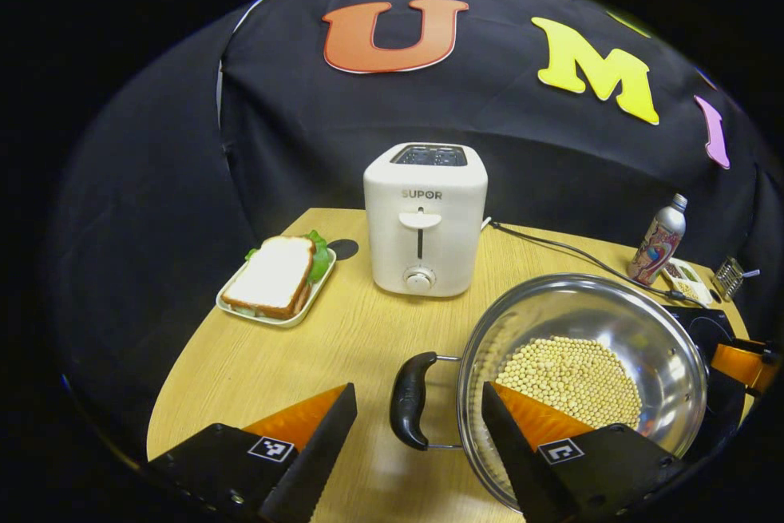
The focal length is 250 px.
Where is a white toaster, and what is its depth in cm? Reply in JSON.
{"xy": [424, 180], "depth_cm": 19.8}
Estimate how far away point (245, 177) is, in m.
0.427
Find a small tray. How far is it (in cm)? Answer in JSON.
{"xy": [292, 322], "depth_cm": 23.6}
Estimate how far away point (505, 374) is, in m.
0.216
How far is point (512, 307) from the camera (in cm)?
21.2
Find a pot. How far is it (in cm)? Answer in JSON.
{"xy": [576, 306], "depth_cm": 23.7}
